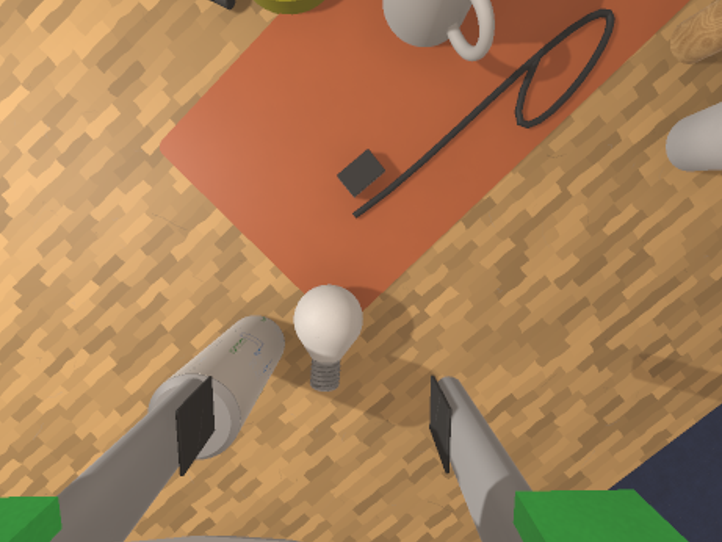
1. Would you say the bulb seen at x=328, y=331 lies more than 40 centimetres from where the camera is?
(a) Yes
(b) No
b
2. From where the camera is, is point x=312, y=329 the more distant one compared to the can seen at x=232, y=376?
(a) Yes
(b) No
a
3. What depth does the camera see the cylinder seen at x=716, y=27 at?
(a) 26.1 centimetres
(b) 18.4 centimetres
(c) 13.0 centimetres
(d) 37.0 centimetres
a
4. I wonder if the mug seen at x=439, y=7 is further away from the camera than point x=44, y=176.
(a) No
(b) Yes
a
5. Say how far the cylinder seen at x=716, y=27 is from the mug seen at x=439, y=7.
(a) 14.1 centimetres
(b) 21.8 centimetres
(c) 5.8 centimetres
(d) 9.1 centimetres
b
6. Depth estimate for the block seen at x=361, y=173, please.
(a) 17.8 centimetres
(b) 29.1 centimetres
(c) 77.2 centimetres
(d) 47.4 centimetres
b
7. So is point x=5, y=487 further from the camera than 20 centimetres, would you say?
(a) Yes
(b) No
a
